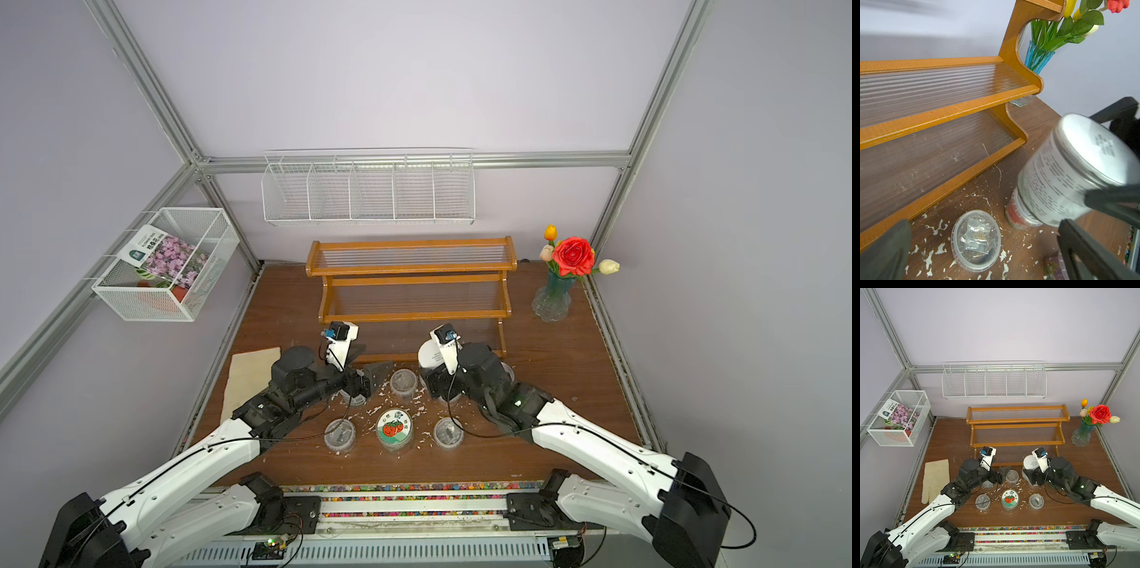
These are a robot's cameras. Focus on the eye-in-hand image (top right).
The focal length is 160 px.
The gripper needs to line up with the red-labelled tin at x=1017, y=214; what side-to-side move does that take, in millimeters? right by 58 millimeters
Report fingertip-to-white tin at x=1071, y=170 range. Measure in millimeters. about 88 millimeters
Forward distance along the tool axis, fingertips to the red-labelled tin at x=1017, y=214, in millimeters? about 120 millimeters
